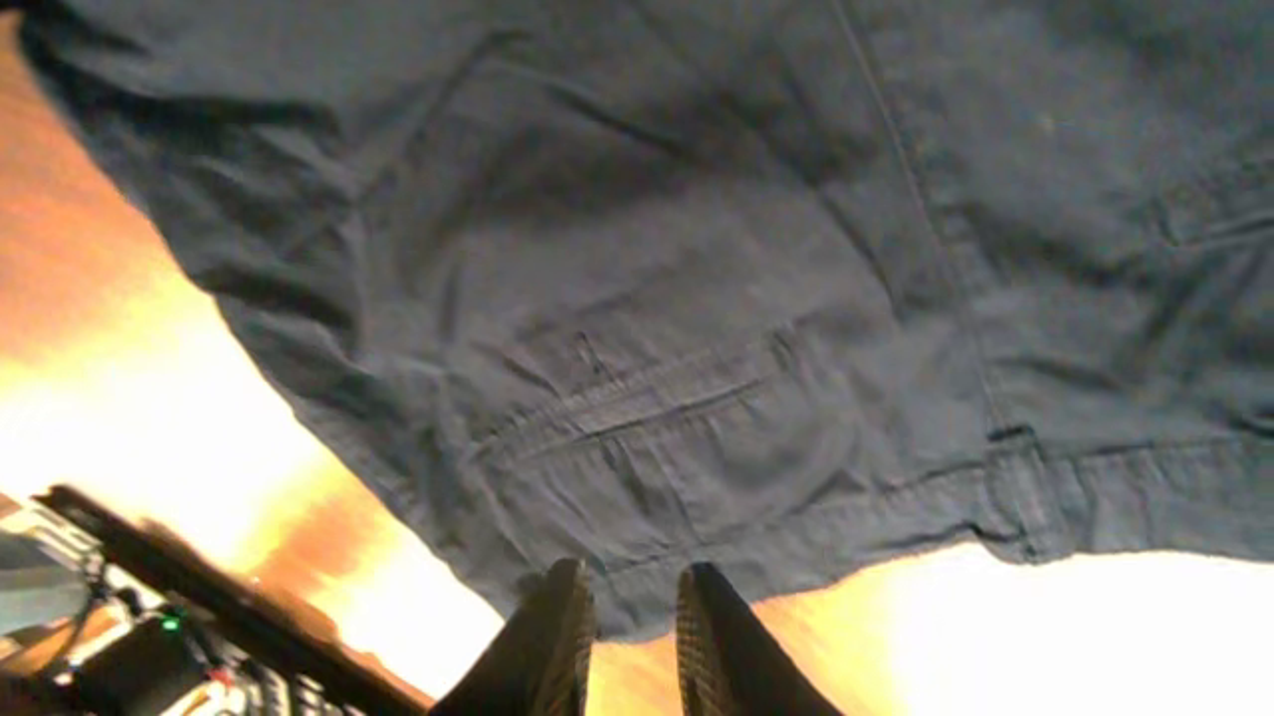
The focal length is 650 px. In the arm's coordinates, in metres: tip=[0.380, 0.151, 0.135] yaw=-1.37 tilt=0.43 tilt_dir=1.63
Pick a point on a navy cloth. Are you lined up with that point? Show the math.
Navy cloth: pixel (763, 287)
Going straight down, the gripper lands at: (810, 318)
Offset right in the picture ≈ -0.017 m
Offset up in the picture ≈ 0.008 m
Picture right, in the arm's axes = (cos(yaw), sin(yaw)) = (cos(-1.37), sin(-1.37)) = (0.199, -0.980)
Picture up, in the arm's axes = (-sin(yaw), cos(yaw)) = (0.980, 0.199)
Move = offset right × picture right + offset up × picture up = -0.017 × (0.199, -0.980) + 0.008 × (0.980, 0.199) = (0.004, 0.018) m
Target = tip + move = (0.380, 0.151) + (0.004, 0.018) = (0.384, 0.169) m
Length of the move = √(0.004² + 0.018²) = 0.018 m
Lined up (within 0.02 m)? 0.018 < 0.02, so yes
